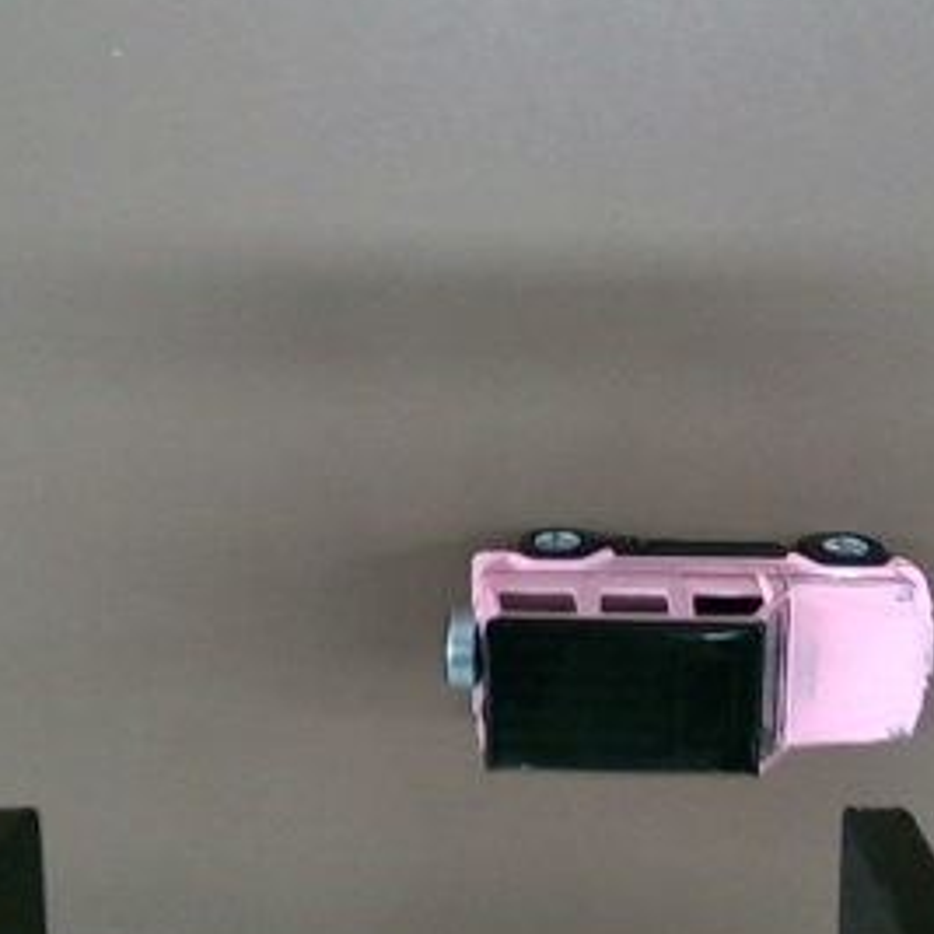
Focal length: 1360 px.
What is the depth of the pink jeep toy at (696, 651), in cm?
35.2
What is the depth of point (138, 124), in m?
0.354
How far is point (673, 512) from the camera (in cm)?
37.4
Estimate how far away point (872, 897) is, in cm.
13.3
